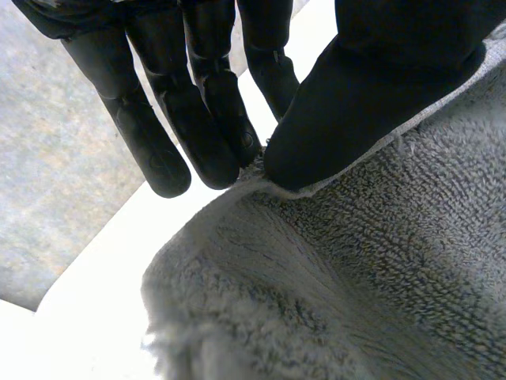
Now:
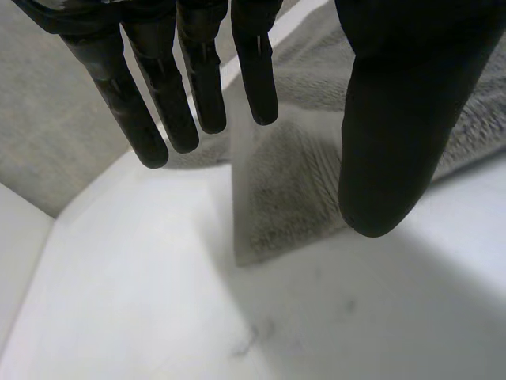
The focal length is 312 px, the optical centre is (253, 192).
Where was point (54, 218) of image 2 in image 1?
[32, 310]
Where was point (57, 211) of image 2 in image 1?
[35, 303]
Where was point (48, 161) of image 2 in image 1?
[20, 252]
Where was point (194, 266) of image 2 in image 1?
out of view
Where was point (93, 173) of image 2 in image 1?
[71, 255]
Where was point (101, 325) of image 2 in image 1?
out of view
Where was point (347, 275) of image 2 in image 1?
out of view
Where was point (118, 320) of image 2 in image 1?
out of view
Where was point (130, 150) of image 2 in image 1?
[107, 225]
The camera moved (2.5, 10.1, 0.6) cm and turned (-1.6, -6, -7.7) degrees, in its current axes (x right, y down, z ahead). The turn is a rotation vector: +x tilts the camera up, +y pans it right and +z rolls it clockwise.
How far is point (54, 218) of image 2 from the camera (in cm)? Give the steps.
Same point in image 1: (32, 310)
Lens distortion: small
Corrected for the turn = (32, 310) rotated by (1.6, 6, 7.7) degrees = (67, 267)
Disparity in y = 267 - 218 = 49 px
Pixels from centre = 267 - 192 = 75 px
Depth = (focal length * move down - pixels from centre * move ahead) / disparity = (312 * 10.1 - 75 * 0.6) / 49 = (3151.2 - 45) / 49 = 3106.2 / 49 = 63.4 cm
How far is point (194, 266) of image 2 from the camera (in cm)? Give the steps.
Same point in image 1: out of view, so can't triangulate
Depth by eye ≈ 22.3 cm
